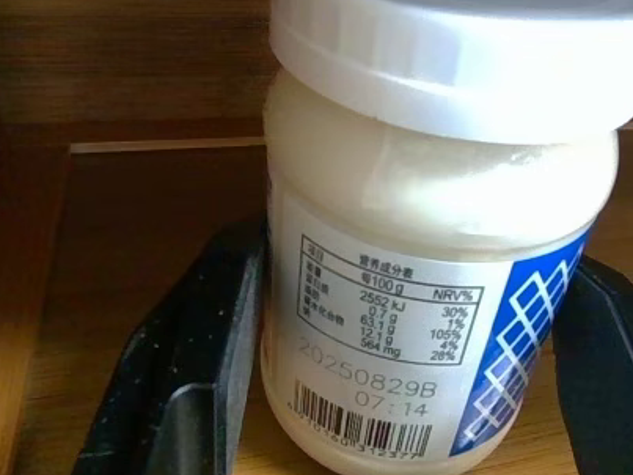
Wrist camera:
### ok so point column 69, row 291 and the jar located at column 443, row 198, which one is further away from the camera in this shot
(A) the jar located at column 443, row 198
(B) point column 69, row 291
B

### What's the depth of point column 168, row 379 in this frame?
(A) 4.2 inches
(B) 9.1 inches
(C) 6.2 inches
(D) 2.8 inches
D

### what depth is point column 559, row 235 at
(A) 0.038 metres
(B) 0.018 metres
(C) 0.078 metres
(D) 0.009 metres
C

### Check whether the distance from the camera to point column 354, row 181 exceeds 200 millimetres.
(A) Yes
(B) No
B

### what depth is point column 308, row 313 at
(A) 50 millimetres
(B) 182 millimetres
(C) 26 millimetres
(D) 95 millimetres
D

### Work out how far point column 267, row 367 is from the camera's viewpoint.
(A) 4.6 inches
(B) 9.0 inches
A

